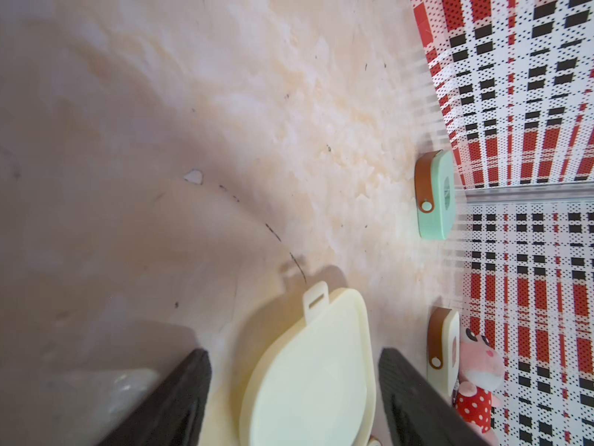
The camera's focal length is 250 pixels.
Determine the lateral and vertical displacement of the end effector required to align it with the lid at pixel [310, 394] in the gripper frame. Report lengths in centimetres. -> 0.9 centimetres to the right / 4.8 centimetres down
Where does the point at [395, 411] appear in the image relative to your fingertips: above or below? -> below
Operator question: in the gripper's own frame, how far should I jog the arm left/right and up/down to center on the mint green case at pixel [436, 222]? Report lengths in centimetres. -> 18.2 centimetres to the right / 5.7 centimetres down
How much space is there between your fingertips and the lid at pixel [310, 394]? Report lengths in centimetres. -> 5.2 centimetres
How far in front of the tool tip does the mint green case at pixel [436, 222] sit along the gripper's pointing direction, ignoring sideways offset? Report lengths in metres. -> 0.220 metres
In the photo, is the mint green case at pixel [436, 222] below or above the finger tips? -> above
